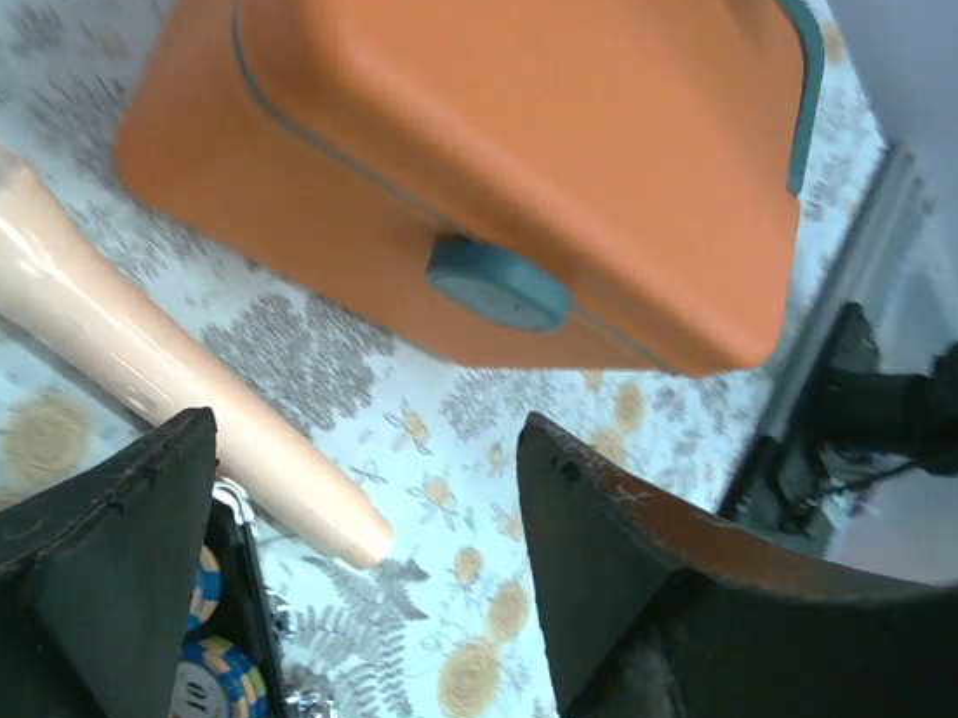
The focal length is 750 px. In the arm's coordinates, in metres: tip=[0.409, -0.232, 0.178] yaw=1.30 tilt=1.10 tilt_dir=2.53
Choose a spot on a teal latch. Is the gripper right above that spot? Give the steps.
Teal latch: pixel (494, 284)
Where the gripper would land: (125, 425)
Offset right in the image: about 0.065 m
Offset up in the image: about 0.042 m
Image right, in the arm's axes = (cos(yaw), sin(yaw)) = (cos(1.30), sin(1.30)) = (0.267, 0.964)
Image up, in the arm's axes = (-sin(yaw), cos(yaw)) = (-0.964, 0.267)
Move = offset right * image right + offset up * image up = 0.065 * (0.267, 0.964) + 0.042 * (-0.964, 0.267) = (-0.023, 0.074) m
New position = tip + move = (0.409, -0.232) + (-0.023, 0.074) = (0.386, -0.158) m
Distance to move = sqrt((-0.023)^2 + 0.074^2) = 0.077 m
Lined up (within 0.02 m)? 0.077 >= 0.02, so no
